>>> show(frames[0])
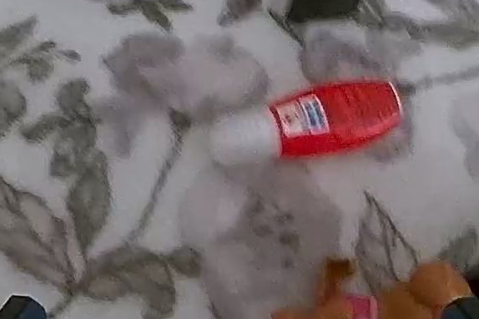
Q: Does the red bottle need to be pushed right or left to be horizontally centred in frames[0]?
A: left
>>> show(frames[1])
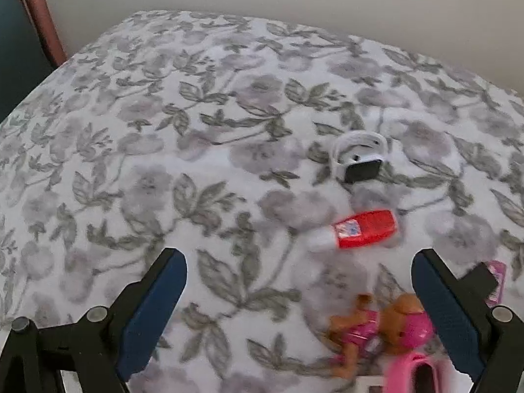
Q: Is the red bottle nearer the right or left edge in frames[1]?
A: right
